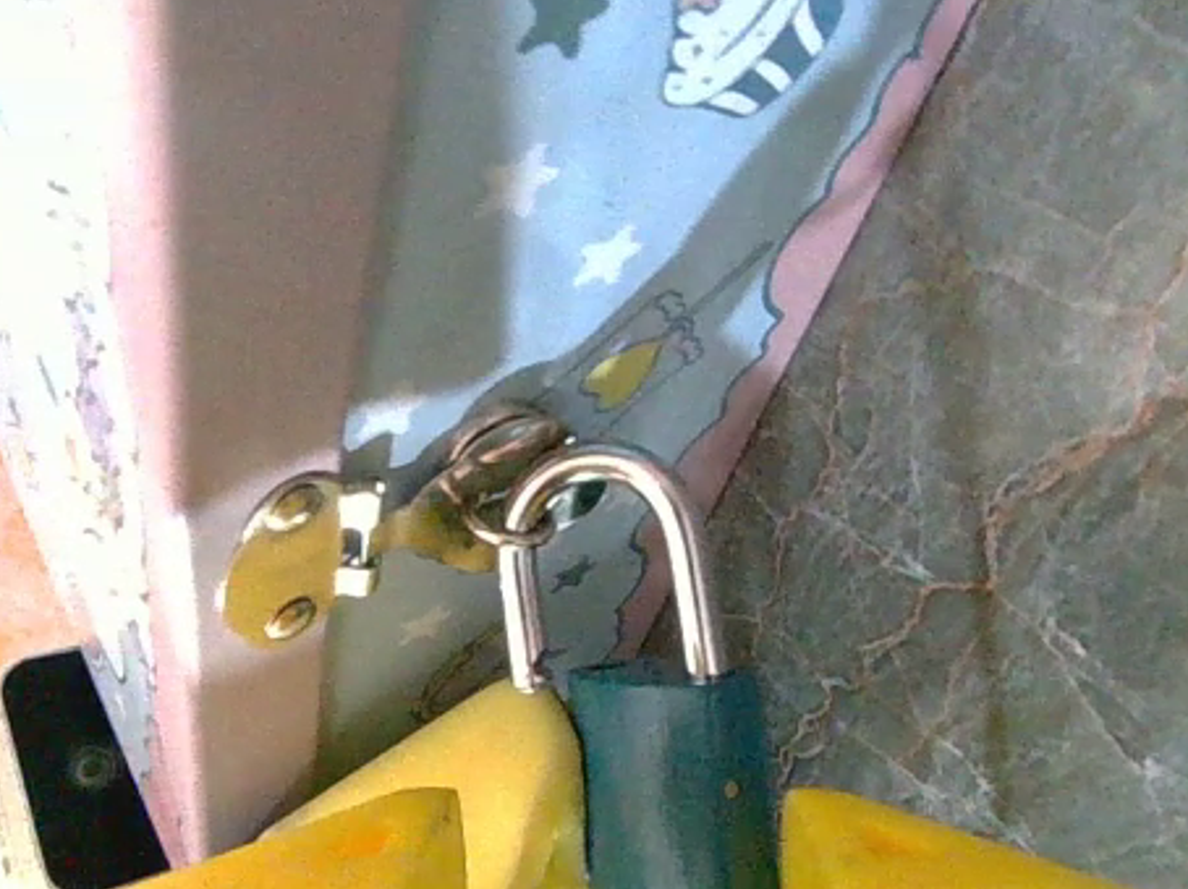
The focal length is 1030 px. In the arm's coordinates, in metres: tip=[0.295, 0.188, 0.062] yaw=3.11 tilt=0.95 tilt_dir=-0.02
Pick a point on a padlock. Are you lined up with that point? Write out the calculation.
Padlock: pixel (655, 788)
Going straight down, the gripper lands at: (696, 796)
Offset right in the image ≈ -0.004 m
Offset up in the image ≈ -0.001 m
Image right, in the arm's axes = (cos(yaw), sin(yaw)) = (cos(3.11), sin(3.11)) = (-1.000, 0.032)
Image up, in the arm's axes = (-sin(yaw), cos(yaw)) = (-0.032, -1.000)
Move = offset right * image right + offset up * image up = -0.004 * (-1.000, 0.032) + (-0.001) * (-0.032, -1.000) = (0.004, 0.001) m
Goal = tip + move = (0.295, 0.188) + (0.004, 0.001) = (0.299, 0.189) m
Length of the move = sqrt(0.004^2 + 0.001^2) = 0.004 m
Lined up (within 0.02 m)? 0.004 < 0.02, so yes
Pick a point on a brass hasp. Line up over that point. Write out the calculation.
Brass hasp: pixel (310, 553)
Going straight down, the gripper lands at: (696, 796)
Offset right in the image ≈ -0.025 m
Offset up in the image ≈ 0.023 m
Image right, in the arm's axes = (cos(yaw), sin(yaw)) = (cos(3.11), sin(3.11)) = (-1.000, 0.032)
Image up, in the arm's axes = (-sin(yaw), cos(yaw)) = (-0.032, -1.000)
Move = offset right * image right + offset up * image up = -0.025 * (-1.000, 0.032) + 0.023 * (-0.032, -1.000) = (0.024, -0.024) m
Goal = tip + move = (0.295, 0.188) + (0.024, -0.024) = (0.319, 0.164) m
Length of the move = sqrt(0.024^2 + (-0.024)^2) = 0.034 m
Lined up before the move (within 0.02 m)? 0.034 >= 0.02, so no
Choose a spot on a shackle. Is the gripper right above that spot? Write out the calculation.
Shackle: pixel (605, 461)
Going straight down, the gripper lands at: (696, 796)
Offset right in the image ≈ -0.016 m
Offset up in the image ≈ 0.029 m
Image right, in the arm's axes = (cos(yaw), sin(yaw)) = (cos(3.11), sin(3.11)) = (-1.000, 0.032)
Image up, in the arm's axes = (-sin(yaw), cos(yaw)) = (-0.032, -1.000)
Move = offset right * image right + offset up * image up = -0.016 * (-1.000, 0.032) + 0.029 * (-0.032, -1.000) = (0.015, -0.030) m
Goal = tip + move = (0.295, 0.188) + (0.015, -0.030) = (0.310, 0.158) m
Length of the move = sqrt(0.015^2 + (-0.030)^2) = 0.034 m
Lined up (within 0.02 m)? 0.034 >= 0.02, so no
